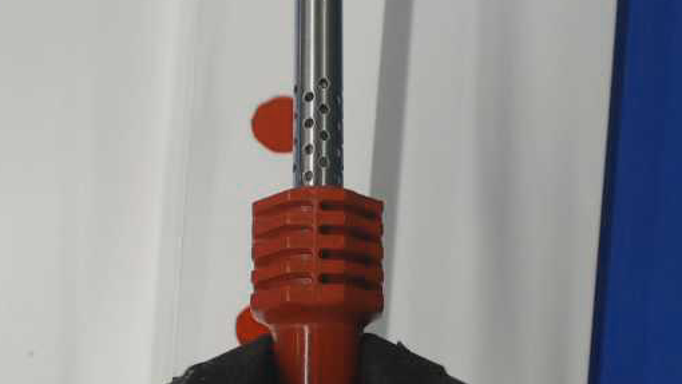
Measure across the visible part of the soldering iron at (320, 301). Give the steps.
Physical size ≈ 2.3 cm
Edge pixels: (250, 297), (381, 306)
Apparent size = √((381 − 250)² + (306 − 297)²) = 131 px
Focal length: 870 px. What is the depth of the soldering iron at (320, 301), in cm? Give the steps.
Depth = focal length × physical size ÷ apparent size = 870 × 2.3 ÷ 131 = 15.3 cm
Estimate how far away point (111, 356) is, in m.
0.270
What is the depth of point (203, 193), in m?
0.261
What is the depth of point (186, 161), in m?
0.270
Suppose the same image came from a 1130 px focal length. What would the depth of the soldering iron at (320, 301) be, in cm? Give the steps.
Depth = focal length × physical size ÷ apparent size = 1130 × 2.3 ÷ 131 = 19.8 cm
